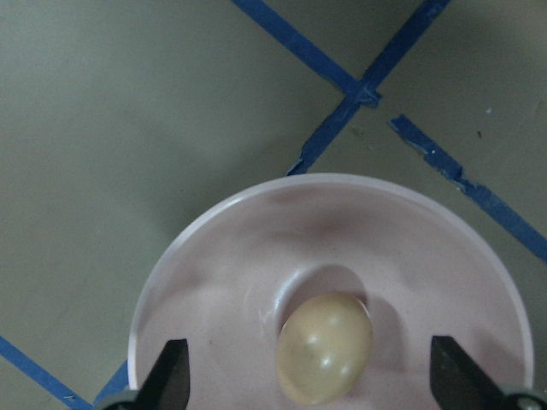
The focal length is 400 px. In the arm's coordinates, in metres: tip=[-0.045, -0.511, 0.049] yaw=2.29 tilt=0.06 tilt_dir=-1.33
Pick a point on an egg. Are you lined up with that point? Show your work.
Egg: pixel (326, 337)
Where the gripper would land: (305, 327)
Gap right in the image ≈ 0.009 m
Gap up in the image ≈ -0.004 m
Image right, in the arm's axes = (cos(yaw), sin(yaw)) = (cos(2.29), sin(2.29)) = (-0.659, 0.752)
Image up, in the arm's axes = (-sin(yaw), cos(yaw)) = (-0.752, -0.659)
Move = gap right · image right + gap up · image up = 0.009 · (-0.659, 0.752) + (-0.004) · (-0.752, -0.659) = (-0.003, 0.009) m
Goal = tip + move = (-0.045, -0.511) + (-0.003, 0.009) = (-0.048, -0.502) m
Distance to move = √((-0.003)² + 0.009²) = 0.009 m
Lined up (within 0.02 m)? 0.009 < 0.02, so yes
